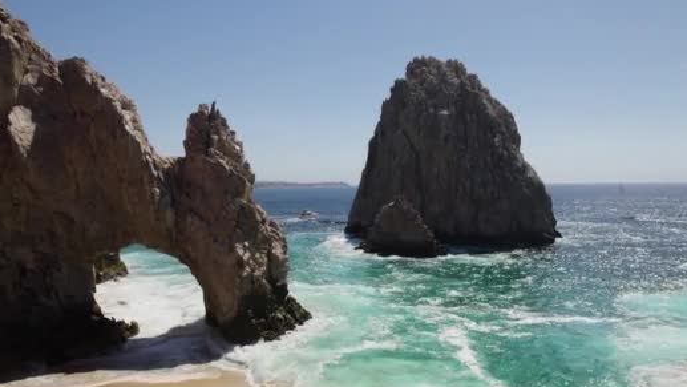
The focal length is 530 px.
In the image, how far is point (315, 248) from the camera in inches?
2785

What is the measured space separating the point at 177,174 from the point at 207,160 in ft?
6.44

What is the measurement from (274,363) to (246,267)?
5959 millimetres

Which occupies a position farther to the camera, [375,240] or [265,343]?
[375,240]

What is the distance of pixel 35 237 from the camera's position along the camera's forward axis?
88.1ft

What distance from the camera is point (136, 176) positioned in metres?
28.1

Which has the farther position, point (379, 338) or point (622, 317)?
point (622, 317)

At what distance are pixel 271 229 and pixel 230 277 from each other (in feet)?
16.8

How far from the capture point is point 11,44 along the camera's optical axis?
26.0 m

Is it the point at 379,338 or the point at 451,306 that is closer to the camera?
the point at 379,338

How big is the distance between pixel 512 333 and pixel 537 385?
8382 millimetres

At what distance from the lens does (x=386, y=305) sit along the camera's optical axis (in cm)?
3862

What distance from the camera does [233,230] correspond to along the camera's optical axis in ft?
97.0

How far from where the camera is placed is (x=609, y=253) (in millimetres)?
66139

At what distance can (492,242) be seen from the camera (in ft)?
241

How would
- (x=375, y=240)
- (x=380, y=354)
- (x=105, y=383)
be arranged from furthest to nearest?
1. (x=375, y=240)
2. (x=380, y=354)
3. (x=105, y=383)

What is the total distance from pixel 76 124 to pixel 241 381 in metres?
16.1

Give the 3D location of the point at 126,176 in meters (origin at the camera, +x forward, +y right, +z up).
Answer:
(28.17, -11.53, 0.91)

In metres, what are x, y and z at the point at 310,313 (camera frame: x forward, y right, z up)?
(34.25, -2.16, -7.77)

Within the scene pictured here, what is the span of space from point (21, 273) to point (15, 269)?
0.37 m

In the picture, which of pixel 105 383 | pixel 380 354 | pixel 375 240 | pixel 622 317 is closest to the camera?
pixel 105 383

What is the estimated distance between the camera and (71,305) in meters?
27.6

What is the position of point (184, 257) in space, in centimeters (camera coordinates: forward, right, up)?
(3002, -907, -364)
